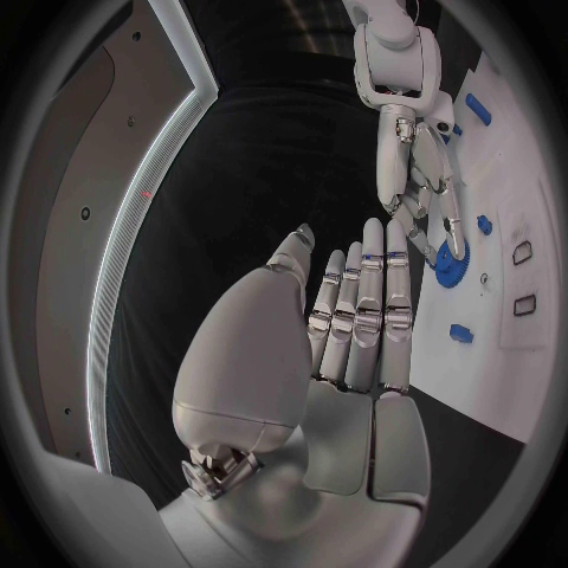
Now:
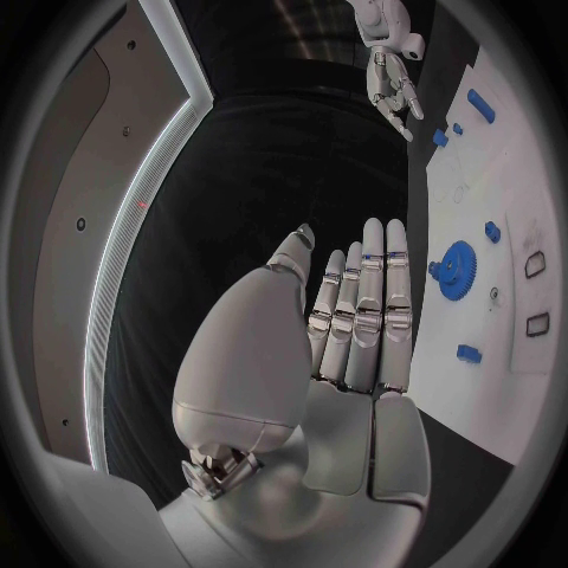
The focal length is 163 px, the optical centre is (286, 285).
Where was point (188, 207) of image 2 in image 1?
[193, 197]
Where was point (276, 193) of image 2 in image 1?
[281, 185]
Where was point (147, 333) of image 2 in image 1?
[151, 320]
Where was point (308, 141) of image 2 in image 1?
[313, 135]
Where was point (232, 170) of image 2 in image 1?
[237, 162]
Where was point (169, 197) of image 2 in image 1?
[174, 187]
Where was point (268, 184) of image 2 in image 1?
[273, 175]
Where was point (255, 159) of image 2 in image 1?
[260, 151]
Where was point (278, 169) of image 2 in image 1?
[283, 162]
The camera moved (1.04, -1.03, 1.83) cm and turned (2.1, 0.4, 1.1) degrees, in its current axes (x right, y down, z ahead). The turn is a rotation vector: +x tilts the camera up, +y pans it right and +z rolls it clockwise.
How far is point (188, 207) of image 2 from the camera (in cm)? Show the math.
Same point in image 1: (193, 197)
Lens distortion: too large to triangulate
Depth ≈ 74.4 cm
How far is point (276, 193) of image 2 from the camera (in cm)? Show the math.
Same point in image 1: (281, 185)
Lens distortion: too large to triangulate
Depth ≈ 62.5 cm
